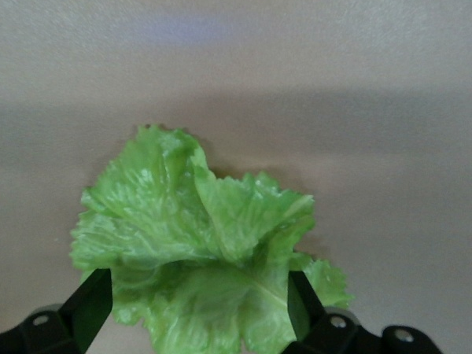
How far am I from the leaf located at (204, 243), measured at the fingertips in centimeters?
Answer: Approximately 2.4 centimeters.
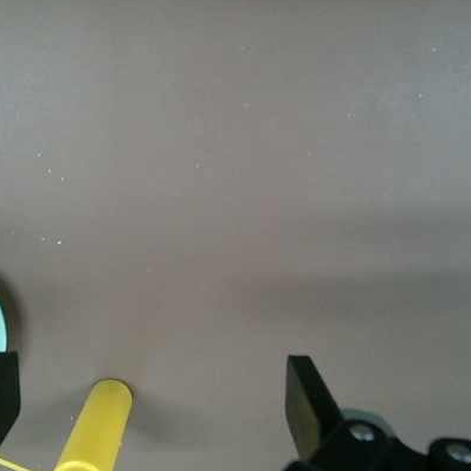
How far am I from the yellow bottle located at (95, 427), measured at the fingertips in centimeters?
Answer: Approximately 30.9 centimeters.
